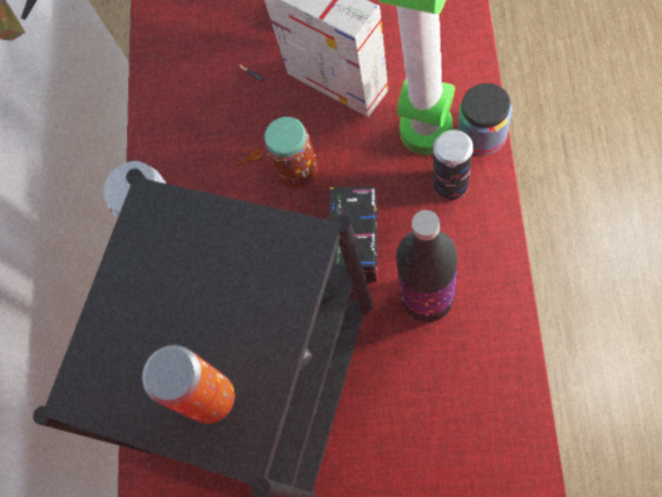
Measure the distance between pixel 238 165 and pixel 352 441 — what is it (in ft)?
1.56

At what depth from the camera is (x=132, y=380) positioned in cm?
81.7

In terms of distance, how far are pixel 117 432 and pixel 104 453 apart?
0.82 meters

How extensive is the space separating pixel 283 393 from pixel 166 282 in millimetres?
181

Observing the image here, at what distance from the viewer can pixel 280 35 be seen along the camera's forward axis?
1.21 m

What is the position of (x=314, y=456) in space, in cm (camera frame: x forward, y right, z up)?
(108.8, -2.3, -28.9)

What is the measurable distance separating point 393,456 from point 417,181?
41.6 cm

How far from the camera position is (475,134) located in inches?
45.81

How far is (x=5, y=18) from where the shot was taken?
1.13 metres

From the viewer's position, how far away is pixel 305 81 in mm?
1301

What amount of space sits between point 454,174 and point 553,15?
1185 millimetres

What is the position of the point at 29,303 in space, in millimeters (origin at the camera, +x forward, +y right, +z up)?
(1302, -515, -94)

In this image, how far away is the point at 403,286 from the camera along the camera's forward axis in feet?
3.39

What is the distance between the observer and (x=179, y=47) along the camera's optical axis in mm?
1367

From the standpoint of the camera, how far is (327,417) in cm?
110.4

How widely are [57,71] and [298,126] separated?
640 mm

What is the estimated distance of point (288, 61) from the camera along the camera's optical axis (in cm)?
127.3

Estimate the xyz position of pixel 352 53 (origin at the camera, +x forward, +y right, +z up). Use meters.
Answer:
(1.113, 0.030, 0.275)
